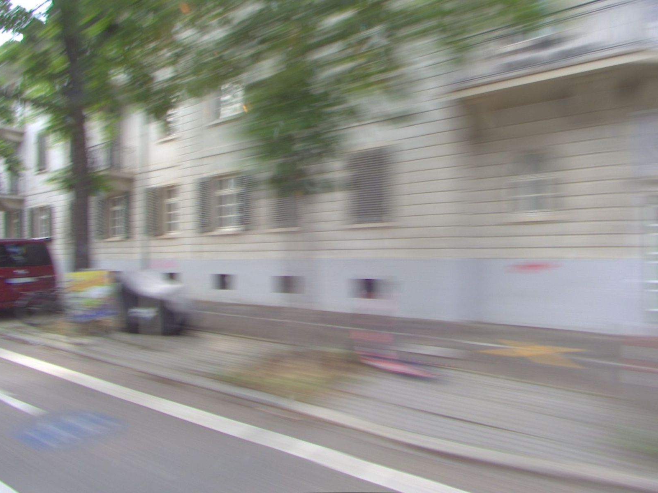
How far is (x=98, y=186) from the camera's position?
921cm

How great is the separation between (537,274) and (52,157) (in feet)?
71.0

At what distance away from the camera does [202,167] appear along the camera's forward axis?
43.4 feet

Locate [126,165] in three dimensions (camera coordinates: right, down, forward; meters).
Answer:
(-7.85, -3.01, 16.23)

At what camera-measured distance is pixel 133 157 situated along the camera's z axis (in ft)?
52.3

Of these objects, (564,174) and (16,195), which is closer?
(564,174)

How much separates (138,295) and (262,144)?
4.61m

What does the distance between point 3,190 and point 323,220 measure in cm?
2227

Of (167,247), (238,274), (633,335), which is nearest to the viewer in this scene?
(633,335)

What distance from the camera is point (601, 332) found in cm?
701

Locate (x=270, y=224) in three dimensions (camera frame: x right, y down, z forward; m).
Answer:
(-1.63, -0.58, 11.47)

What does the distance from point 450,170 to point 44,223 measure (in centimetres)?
2089

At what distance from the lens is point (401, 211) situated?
9.13 meters

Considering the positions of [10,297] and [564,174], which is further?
[10,297]

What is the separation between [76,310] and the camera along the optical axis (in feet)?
25.2

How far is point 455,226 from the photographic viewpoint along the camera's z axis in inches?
330

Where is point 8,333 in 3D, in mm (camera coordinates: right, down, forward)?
(-6629, 1738, 8745)

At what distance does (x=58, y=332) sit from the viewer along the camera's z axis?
834 cm

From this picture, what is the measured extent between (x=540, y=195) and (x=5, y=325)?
461 inches

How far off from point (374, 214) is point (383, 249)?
84 cm

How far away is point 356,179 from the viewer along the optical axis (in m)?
10.0

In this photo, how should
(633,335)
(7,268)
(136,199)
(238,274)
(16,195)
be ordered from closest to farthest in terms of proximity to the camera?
(633,335) < (7,268) < (238,274) < (136,199) < (16,195)

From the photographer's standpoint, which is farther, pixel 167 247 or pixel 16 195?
pixel 16 195
